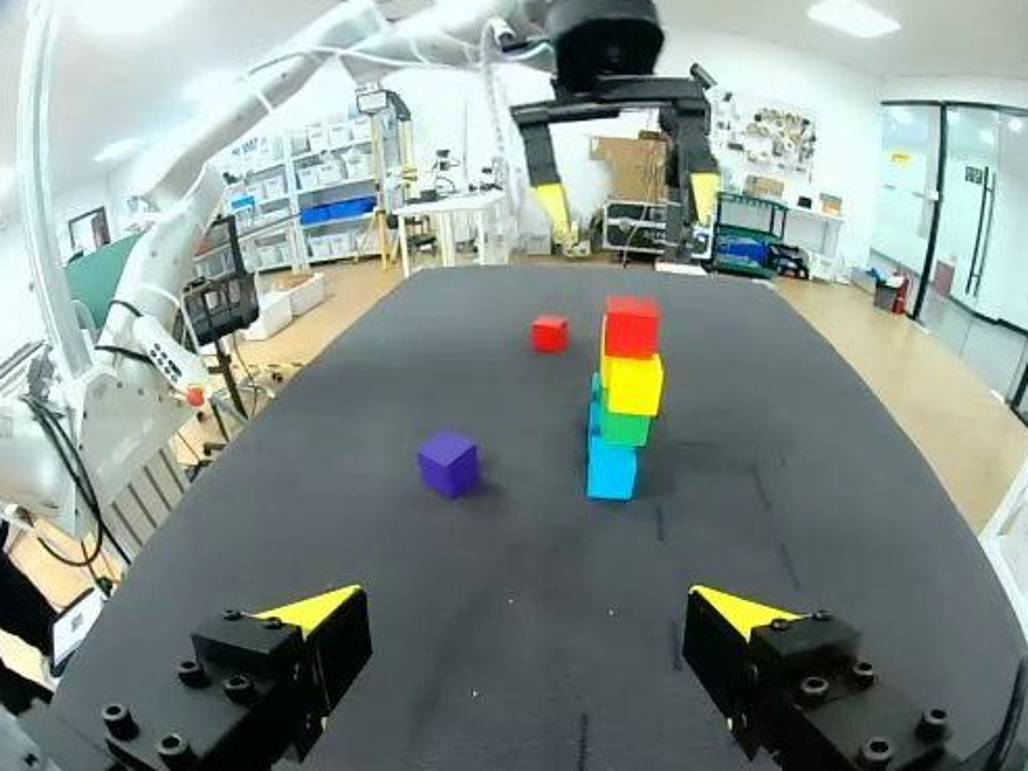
[INFO] breadth of the yellow cube at (639,380): 3 centimetres
[INFO] the small purple cube at (449,459) span across: 4 centimetres
[INFO] lens-to-green cube at (620,428) distance: 27 centimetres
